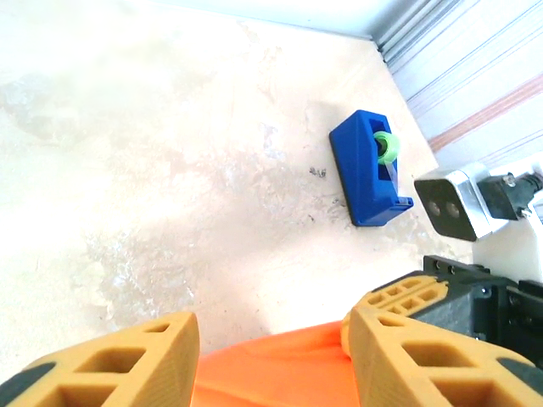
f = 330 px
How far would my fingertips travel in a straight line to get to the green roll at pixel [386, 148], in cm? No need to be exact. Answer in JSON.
{"result_cm": 40}
